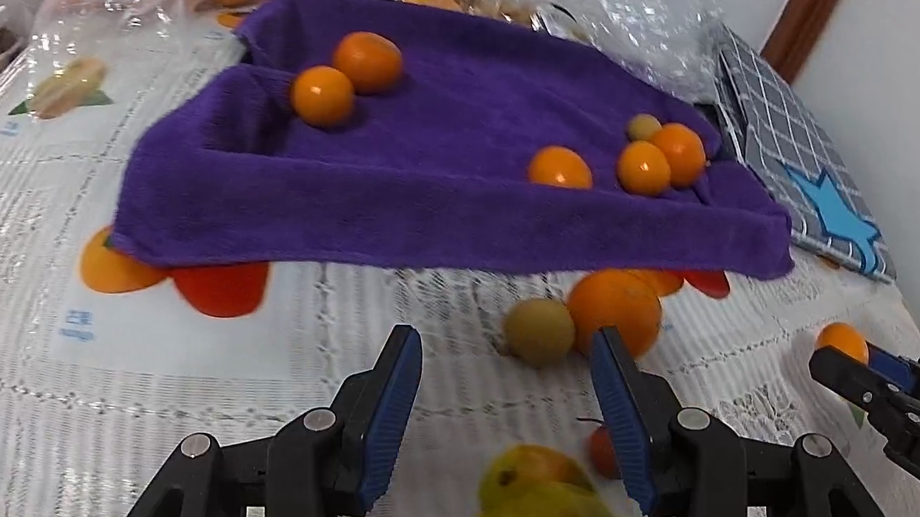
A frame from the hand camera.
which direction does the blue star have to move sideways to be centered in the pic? Left.
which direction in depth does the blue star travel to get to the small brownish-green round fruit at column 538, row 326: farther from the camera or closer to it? Closer.
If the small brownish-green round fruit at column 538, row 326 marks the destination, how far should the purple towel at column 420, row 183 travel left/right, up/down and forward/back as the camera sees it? Right 42 millimetres, down 51 millimetres, back 5 millimetres.
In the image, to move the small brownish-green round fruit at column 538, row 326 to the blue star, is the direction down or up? Up.
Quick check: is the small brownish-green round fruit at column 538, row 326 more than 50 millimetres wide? No.
